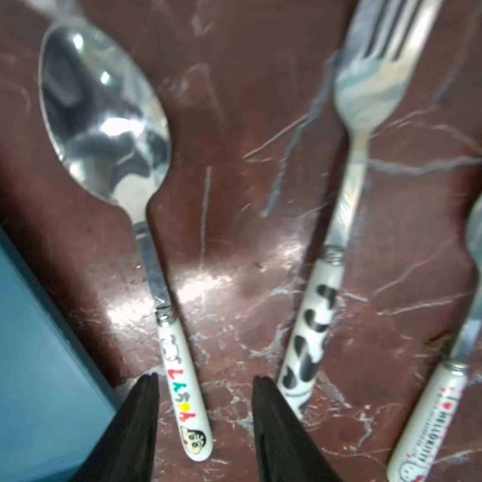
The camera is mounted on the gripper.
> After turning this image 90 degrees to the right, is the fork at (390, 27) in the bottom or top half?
Bottom.
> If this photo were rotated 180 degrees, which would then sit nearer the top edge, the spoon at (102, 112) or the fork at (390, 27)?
The spoon.
